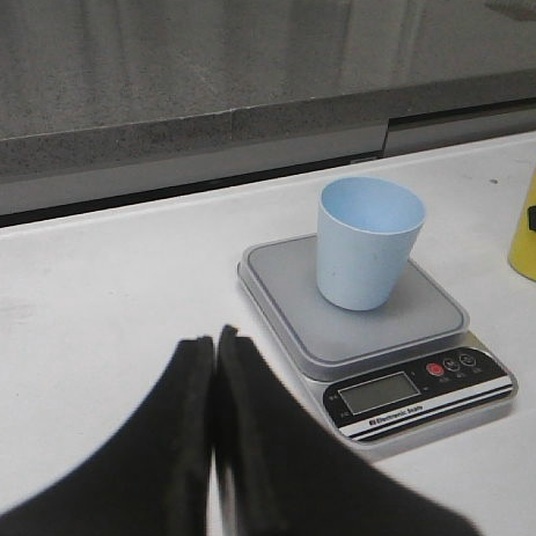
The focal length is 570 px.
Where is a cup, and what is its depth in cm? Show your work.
Location: (371, 217)
Opposite edges: (333, 302), (384, 179)
Size in the image = √((384 - 333)² + (302 - 179)²) = 133 px
Real size ≈ 10.1 cm
Distance from the camera = focal length × real size / size in the image = 570 × 10.1 / 133 = 43.3 cm
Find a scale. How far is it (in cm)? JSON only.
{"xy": [399, 379], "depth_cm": 40.7}
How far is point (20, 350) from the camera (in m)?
0.45
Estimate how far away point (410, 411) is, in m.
0.39
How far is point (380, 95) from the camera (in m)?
0.65
